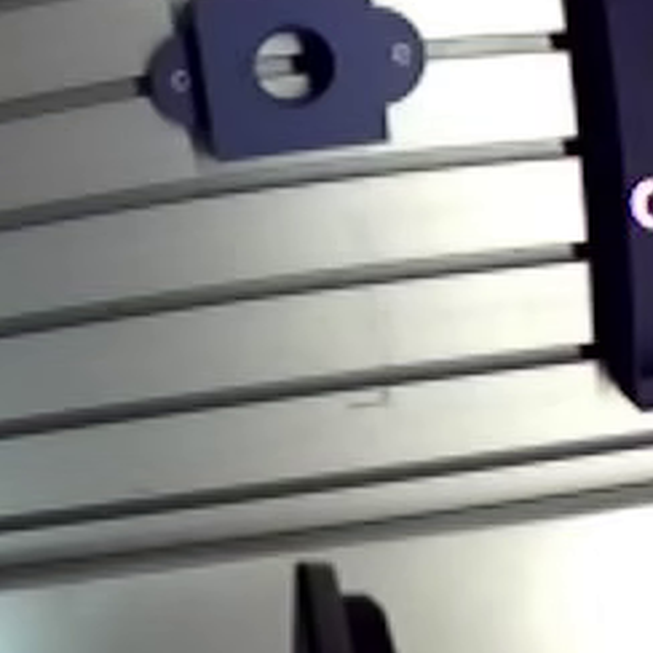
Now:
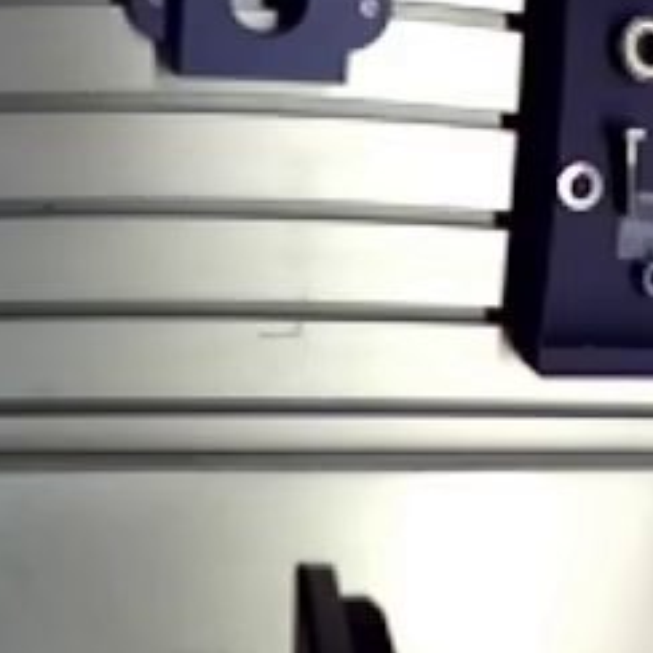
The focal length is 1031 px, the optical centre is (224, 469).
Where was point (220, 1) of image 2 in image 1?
[245, 75]
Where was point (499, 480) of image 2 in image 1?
[614, 519]
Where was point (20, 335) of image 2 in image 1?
[105, 440]
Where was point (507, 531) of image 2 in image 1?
[630, 568]
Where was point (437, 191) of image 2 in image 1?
[507, 232]
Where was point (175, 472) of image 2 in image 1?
[280, 555]
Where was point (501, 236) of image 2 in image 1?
[582, 269]
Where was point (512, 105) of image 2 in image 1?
[571, 130]
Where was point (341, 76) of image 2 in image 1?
[384, 131]
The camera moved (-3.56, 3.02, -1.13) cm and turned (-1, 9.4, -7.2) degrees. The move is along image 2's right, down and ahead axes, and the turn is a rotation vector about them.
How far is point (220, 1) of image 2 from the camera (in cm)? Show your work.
Same point in image 1: (245, 75)
Lens distortion: too large to triangulate
Depth by eye ≈ 41.0 cm
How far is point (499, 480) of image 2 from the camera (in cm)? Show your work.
Same point in image 1: (614, 519)
Lens distortion: too large to triangulate
Depth by eye ≈ 53.7 cm
